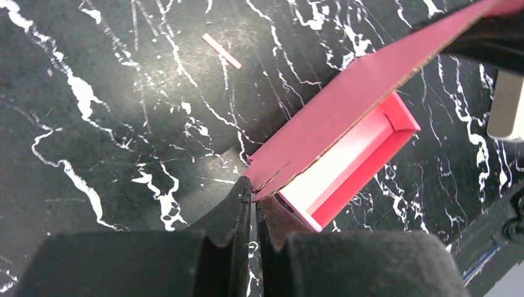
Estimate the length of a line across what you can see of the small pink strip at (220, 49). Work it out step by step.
Real size ≈ 3.6 cm
Opposite edges: (204, 35), (240, 67)
Apparent size = √((240 − 204)² + (67 − 35)²) = 48 px
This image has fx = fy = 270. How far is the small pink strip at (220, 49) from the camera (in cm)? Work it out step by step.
Depth = focal length × real size / apparent size = 270 × 3.6 / 48 = 20.2 cm
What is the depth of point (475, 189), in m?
0.339
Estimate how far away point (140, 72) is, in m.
0.188
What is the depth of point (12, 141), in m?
0.168
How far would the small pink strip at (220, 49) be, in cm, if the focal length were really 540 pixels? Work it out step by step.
Depth = focal length × real size / apparent size = 540 × 3.6 / 48 = 40.5 cm
